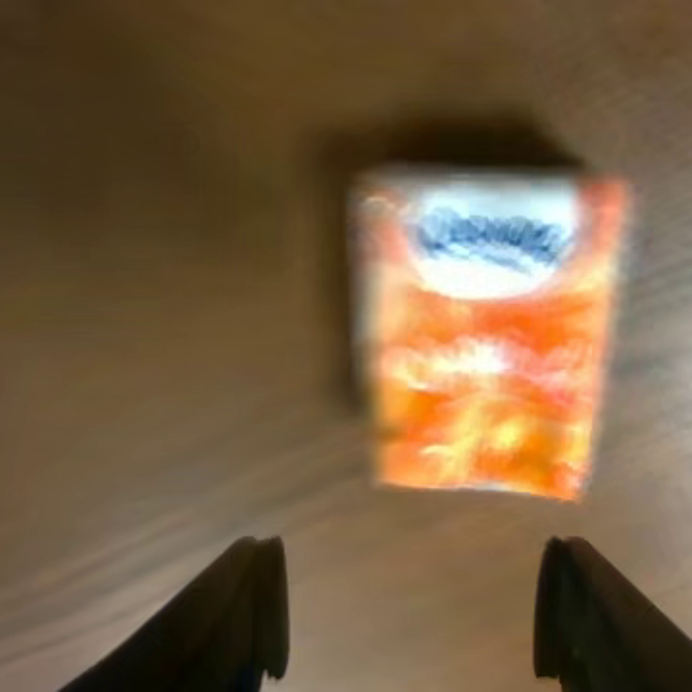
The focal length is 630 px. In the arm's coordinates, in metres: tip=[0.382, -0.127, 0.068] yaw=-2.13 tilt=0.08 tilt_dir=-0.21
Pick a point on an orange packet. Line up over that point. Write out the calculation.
Orange packet: pixel (487, 247)
Where the gripper would land: (409, 410)
Error right in the picture: about 0.016 m
Error up in the picture: about 0.039 m
Picture right, in the arm's axes = (cos(yaw), sin(yaw)) = (cos(-2.13), sin(-2.13)) = (-0.531, -0.848)
Picture up, in the arm's axes = (-sin(yaw), cos(yaw)) = (0.848, -0.531)
Move = error right * picture right + error up * picture up = 0.016 * (-0.531, -0.848) + 0.039 * (0.848, -0.531) = (0.025, -0.034) m
Goal = tip + move = (0.382, -0.127) + (0.025, -0.034) = (0.407, -0.161) m
Length of the move = sqrt(0.025^2 + (-0.034)^2) = 0.042 m
Lined up to begin with (within 0.02 m)? 0.042 >= 0.02, so no
